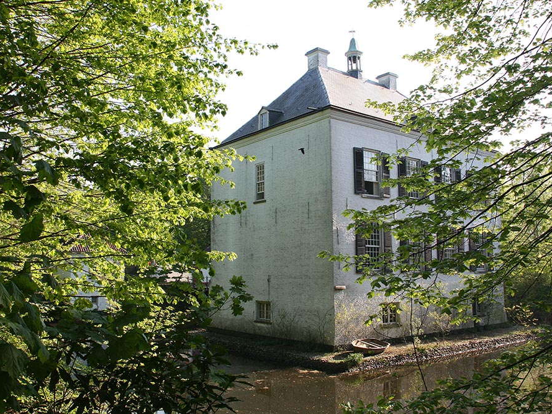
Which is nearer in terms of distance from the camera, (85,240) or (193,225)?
(85,240)

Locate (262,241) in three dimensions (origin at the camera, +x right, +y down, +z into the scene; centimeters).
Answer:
(-52, 135, 1852)

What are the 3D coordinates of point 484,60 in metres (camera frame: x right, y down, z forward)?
(2.39, -1.69, 5.43)

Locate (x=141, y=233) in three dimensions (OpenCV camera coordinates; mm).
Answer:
(-1552, 309, 5391)

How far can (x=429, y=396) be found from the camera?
13.2 ft

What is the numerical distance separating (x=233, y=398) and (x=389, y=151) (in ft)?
54.1

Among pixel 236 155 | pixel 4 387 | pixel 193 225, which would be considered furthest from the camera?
pixel 193 225

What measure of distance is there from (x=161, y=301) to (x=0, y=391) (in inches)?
119

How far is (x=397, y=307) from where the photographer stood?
5.07 metres

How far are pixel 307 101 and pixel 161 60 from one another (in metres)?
13.5

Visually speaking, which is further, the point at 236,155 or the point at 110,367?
the point at 236,155

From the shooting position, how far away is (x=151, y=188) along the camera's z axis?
463cm

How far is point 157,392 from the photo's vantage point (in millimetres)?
2452

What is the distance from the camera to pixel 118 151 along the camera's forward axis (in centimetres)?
427

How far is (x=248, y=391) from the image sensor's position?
11.9 metres

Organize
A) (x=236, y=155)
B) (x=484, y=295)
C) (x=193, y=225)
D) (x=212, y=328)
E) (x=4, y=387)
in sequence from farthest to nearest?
(x=193, y=225), (x=212, y=328), (x=236, y=155), (x=484, y=295), (x=4, y=387)

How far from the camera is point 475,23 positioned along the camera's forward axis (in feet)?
17.2

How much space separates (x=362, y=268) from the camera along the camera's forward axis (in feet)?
16.4

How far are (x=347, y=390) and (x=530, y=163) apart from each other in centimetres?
862

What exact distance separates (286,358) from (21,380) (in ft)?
43.6

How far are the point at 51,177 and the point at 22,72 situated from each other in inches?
67.6

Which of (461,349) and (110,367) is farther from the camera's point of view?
(461,349)

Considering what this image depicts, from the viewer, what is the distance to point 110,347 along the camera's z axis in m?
2.16
